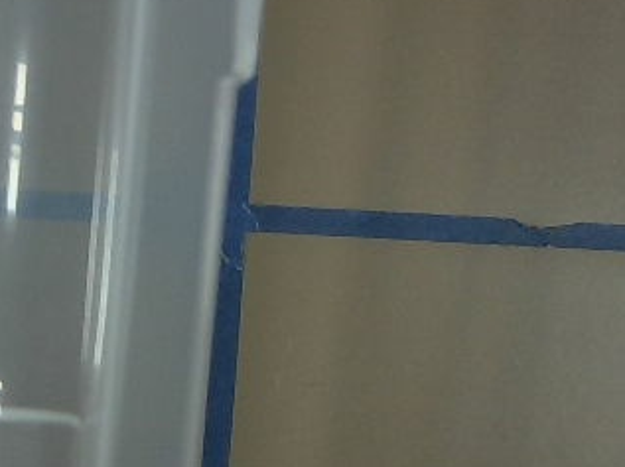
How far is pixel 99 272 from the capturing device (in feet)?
1.033

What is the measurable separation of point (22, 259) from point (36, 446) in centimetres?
6.8

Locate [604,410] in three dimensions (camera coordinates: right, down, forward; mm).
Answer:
(110, 67, 354)

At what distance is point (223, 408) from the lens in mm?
332

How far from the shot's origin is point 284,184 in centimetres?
31.8

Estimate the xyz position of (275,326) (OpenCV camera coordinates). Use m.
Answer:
(-0.013, 0.033, 0.328)

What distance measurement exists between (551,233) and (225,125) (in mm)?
124

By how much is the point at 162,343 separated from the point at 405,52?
0.132 meters

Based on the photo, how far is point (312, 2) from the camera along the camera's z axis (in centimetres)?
30.7

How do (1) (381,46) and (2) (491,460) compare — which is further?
(2) (491,460)

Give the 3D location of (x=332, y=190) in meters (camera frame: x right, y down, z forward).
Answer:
(0.007, -0.015, 0.321)

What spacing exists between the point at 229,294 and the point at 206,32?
0.299 ft

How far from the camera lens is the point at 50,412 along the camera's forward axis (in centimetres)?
32.2

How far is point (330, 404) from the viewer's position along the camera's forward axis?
338mm

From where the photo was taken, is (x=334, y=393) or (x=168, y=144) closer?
(x=168, y=144)

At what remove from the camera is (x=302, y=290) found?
0.327 metres

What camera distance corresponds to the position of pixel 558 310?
343 mm

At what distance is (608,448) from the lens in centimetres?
35.8

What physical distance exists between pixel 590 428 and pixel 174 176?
7.23 inches

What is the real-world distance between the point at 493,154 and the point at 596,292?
0.066 meters
